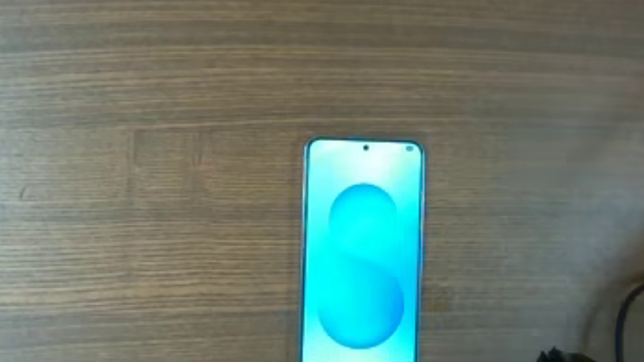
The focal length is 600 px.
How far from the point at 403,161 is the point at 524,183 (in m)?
0.083

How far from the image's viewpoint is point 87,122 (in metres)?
0.325

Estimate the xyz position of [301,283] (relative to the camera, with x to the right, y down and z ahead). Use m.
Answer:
(-0.012, 0.059, 0.350)

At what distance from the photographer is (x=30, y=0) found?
318 mm

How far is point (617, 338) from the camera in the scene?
1.292 feet

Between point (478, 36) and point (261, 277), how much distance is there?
197mm

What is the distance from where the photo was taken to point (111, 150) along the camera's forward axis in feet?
1.075

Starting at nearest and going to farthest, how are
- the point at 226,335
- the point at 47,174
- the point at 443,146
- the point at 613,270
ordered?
the point at 47,174 < the point at 226,335 < the point at 443,146 < the point at 613,270

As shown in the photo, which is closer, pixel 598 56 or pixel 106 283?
pixel 106 283

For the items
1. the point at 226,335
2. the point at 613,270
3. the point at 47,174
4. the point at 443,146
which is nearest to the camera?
the point at 47,174

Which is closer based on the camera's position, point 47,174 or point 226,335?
point 47,174

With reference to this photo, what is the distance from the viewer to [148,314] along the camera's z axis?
0.332 metres

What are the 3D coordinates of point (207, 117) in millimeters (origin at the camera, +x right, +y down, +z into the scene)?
(-66, -37, 339)

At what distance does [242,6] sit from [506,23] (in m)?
0.163

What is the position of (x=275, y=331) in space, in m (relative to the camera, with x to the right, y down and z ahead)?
(-0.027, 0.087, 0.347)

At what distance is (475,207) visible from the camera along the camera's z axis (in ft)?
1.225

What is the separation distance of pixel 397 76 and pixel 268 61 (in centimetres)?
7.8

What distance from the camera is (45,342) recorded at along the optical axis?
32.0cm

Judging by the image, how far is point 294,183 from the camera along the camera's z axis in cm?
35.0

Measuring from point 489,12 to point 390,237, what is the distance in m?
0.152

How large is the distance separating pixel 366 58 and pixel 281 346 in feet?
0.578

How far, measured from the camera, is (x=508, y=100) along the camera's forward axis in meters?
0.378

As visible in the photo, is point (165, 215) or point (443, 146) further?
point (443, 146)
